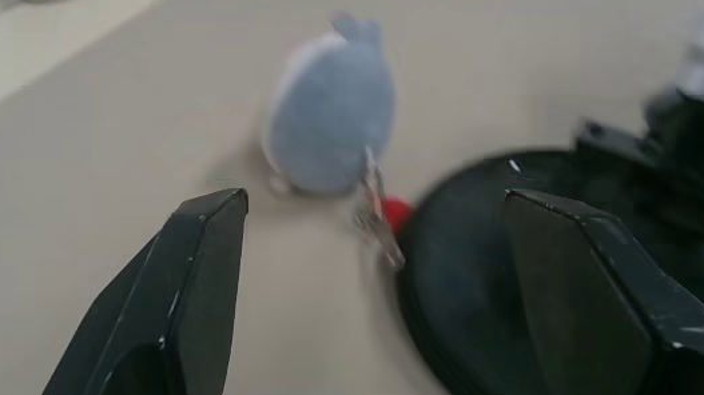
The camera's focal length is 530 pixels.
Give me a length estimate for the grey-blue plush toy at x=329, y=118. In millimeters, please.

97 mm

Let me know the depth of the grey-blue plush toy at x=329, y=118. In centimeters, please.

27.1 cm

